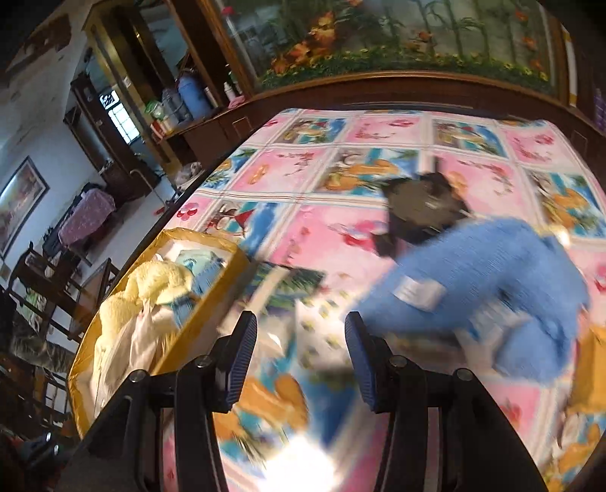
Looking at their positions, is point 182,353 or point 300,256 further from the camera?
point 300,256

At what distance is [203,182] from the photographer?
0.399 m

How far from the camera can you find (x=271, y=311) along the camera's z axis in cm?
18.3

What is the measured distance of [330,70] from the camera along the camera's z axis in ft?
2.950

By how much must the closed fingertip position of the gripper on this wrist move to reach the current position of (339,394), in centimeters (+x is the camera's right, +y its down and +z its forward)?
(2.6, 5.8, 1.0)

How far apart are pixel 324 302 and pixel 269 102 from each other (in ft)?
4.473

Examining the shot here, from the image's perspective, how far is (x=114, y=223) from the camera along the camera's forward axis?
2.849 meters

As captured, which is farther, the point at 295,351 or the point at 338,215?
the point at 338,215

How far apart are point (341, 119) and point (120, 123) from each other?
4.964 metres

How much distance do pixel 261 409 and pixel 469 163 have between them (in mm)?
364

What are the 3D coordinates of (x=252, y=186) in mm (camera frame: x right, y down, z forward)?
(-75, -110, 349)

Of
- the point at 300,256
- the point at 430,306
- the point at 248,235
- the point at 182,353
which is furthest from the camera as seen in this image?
the point at 248,235

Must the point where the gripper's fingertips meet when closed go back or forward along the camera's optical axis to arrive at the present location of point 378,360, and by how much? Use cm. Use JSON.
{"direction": "back", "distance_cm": 5.1}

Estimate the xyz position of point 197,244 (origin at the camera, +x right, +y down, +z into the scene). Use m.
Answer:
(-0.121, -0.015, 0.256)

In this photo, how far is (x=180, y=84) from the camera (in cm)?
112.0

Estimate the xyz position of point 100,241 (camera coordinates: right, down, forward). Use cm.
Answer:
(-322.2, -24.6, 272.5)

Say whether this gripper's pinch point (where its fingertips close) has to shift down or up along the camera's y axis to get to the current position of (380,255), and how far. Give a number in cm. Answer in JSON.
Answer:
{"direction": "up", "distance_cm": 3.8}

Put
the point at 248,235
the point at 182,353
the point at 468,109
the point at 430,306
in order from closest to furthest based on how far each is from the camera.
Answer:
the point at 430,306 → the point at 182,353 → the point at 248,235 → the point at 468,109

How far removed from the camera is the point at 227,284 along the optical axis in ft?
0.643

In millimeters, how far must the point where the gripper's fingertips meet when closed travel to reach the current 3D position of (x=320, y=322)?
28

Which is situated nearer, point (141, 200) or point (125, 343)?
point (125, 343)

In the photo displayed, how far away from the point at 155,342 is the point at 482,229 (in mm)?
275

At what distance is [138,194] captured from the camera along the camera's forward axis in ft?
9.828

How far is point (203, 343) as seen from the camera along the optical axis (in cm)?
18.5

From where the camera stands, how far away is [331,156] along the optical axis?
33.6cm

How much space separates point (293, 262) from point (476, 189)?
228 mm

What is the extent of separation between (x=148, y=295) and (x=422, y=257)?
0.267m
